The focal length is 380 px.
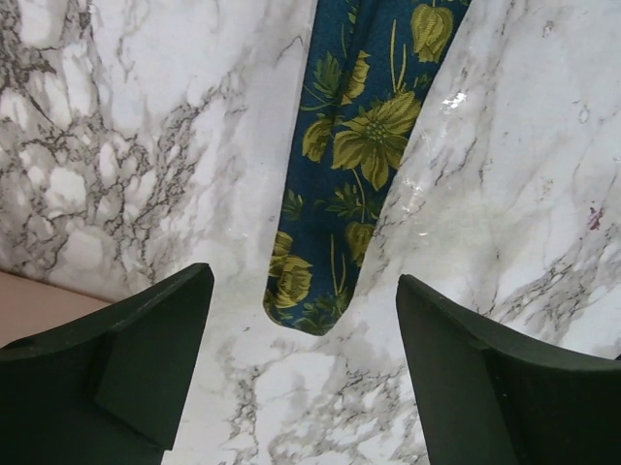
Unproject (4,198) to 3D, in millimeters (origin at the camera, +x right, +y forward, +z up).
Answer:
(-184, 224, 23)

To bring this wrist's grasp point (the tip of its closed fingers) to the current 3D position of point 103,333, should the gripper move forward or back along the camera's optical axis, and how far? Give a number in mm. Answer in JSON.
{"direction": "back", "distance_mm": 64}

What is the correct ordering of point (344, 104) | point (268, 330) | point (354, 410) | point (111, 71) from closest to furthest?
point (344, 104) < point (111, 71) < point (268, 330) < point (354, 410)

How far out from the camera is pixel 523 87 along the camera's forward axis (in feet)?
0.56

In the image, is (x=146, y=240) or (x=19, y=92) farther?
(x=146, y=240)

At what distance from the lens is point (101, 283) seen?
0.827 feet

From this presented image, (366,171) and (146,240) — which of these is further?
(146,240)

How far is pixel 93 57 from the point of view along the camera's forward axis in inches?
7.05

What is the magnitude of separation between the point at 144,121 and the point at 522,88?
0.18 metres

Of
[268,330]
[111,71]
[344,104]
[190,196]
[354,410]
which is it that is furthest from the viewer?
[354,410]

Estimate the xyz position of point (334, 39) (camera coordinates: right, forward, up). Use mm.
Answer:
(9, 158, 83)

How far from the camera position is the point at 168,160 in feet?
0.67

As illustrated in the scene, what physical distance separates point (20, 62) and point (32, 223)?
96 mm

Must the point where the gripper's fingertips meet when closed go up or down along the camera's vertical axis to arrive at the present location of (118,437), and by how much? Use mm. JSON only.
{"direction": "down", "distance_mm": 25}

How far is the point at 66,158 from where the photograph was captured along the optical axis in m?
0.21

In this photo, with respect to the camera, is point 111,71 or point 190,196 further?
point 190,196

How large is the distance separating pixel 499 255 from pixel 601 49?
0.11 m

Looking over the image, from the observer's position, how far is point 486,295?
0.757ft

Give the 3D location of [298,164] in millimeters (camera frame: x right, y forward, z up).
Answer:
(-7, 177, 34)

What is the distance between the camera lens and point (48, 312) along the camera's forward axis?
22.7 cm

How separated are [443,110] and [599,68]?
0.216 ft

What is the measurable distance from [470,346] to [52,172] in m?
0.23

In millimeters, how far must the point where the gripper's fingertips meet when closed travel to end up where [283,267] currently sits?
23

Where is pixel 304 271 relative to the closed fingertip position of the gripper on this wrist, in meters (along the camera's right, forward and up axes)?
(0.002, 0.019, 0.003)

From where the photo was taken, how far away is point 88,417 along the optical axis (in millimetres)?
71

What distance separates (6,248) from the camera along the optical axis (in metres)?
0.24

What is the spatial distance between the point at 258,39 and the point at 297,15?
20 millimetres
